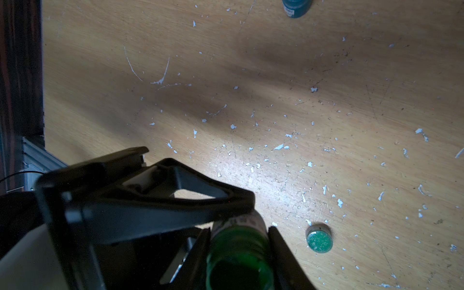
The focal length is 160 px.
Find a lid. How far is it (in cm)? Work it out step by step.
Pixel: (319, 238)
Endpoints: (306, 239), (332, 237)
Span in pixels = √((332 − 306)² + (239 − 237)²) = 26 px
Real span ≈ 3.4 cm
Distance from the camera = focal length × real span / span in pixels = 160 × 3.4 / 26 = 20.9 cm
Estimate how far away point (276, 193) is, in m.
0.242
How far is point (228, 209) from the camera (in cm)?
8.7
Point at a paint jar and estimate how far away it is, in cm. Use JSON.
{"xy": [241, 220], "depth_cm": 8.5}
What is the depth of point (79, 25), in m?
0.308
